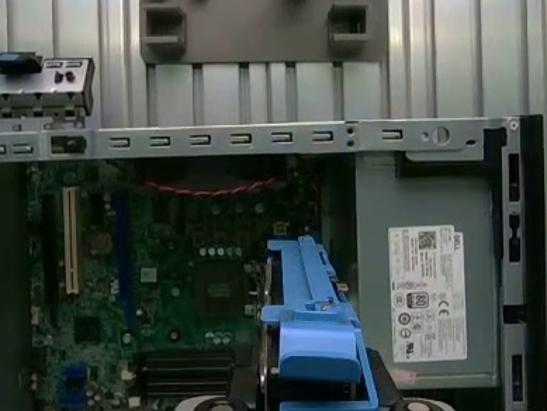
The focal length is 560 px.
To reach the white sticker, the disk would have to move horizontally in the image, toward the right.
the depth move for the disk to reach the white sticker, relative to the camera, is farther
